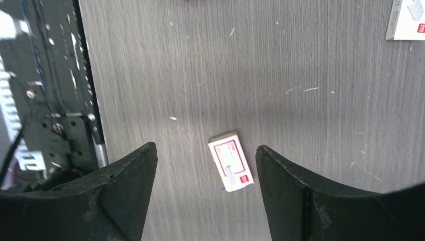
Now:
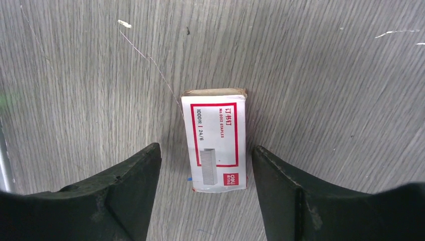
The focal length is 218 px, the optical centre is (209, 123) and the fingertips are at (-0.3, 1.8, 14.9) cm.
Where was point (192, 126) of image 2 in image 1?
[217, 157]
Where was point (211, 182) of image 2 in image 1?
[234, 183]
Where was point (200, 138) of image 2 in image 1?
[222, 161]
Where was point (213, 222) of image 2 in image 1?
[244, 213]
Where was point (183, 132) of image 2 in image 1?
[213, 162]
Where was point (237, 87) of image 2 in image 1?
[232, 132]
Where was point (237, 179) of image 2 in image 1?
[247, 178]
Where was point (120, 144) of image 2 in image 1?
[180, 179]
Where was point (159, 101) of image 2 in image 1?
[196, 150]
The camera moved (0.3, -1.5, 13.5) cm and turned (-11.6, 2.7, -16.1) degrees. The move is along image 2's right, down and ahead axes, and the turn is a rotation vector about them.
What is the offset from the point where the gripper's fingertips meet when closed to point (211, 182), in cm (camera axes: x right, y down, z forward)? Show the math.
Same point in image 1: (234, 183)
Lens distortion: small
Without the rotation = (234, 183) rotated by (11.6, -2.7, 16.1) degrees = (212, 141)
Shift in y = 141 - 182 = -41 px
Pixels from centre = 141 - 123 = 18 px
Depth = (focal length × move down - pixels from centre × move ahead) / shift = (218 × (-1.5) - 18 × 13.5) / (-41) = (-327 - 243) / (-41) = -570 / (-41) = 13.9 cm
Right of the camera = (x - centre x) × depth / focal length = (211 - 209) × 13.9 / 218 = 0.1 cm
Down from the camera = (y - centre y) × depth / focal length = (182 - 123) × 13.9 / 218 = 3.8 cm
Offset = (right, down, depth) - fingertips = (0.1, 3.8, 13.9) - (-0.3, 1.8, 14.9) = (0.4, 2.0, -1.0) cm
Would the fingertips close on that exact spot? yes
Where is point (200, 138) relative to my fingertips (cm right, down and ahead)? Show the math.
Same point in image 1: (222, 161)
Lens distortion: small
Without the rotation = (222, 161) rotated by (11.6, -2.7, 16.1) degrees = (207, 118)
Shift in y = 118 - 138 = -20 px
Pixels from centre = 118 - 123 = -5 px
Depth = (focal length × move down - pixels from centre × move ahead) / shift = (218 × (-1.5) - (-5) × 13.5) / (-20) = (-327 - (-67.5)) / (-20) = -259.5 / (-20) = 13.0 cm
Right of the camera = (x - centre x) × depth / focal length = (200 - 209) × 13.0 / 218 = -0.5 cm
Down from the camera = (y - centre y) × depth / focal length = (138 - 123) × 13.0 / 218 = 0.9 cm
Offset = (right, down, depth) - fingertips = (-0.5, 0.9, 13.0) - (-0.3, 1.8, 14.9) = (-0.2, -0.9, -1.9) cm
Would the fingertips close on that exact spot? no
